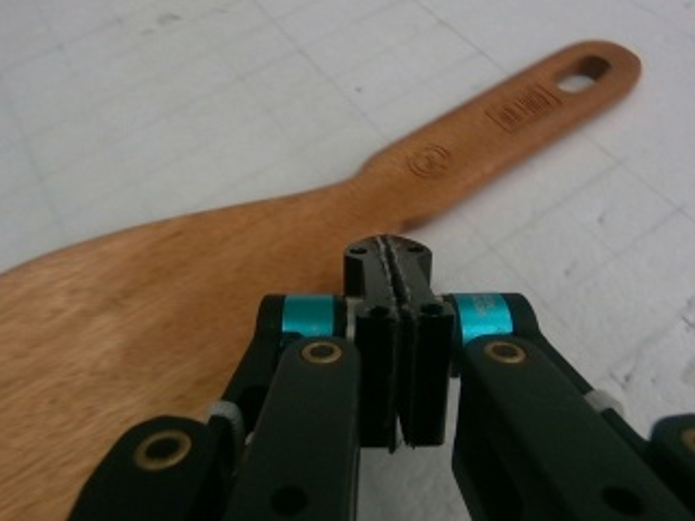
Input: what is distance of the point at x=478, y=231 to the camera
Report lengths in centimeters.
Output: 12.6 centimeters or so.
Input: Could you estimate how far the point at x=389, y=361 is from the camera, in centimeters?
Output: The depth is 7.2 centimeters.
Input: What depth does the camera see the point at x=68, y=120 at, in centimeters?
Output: The depth is 15.3 centimeters.
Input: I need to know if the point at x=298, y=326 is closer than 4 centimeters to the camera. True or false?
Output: False.
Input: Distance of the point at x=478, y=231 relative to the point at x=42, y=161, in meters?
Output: I'd say 0.134 meters.
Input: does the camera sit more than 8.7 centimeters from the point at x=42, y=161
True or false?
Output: True.
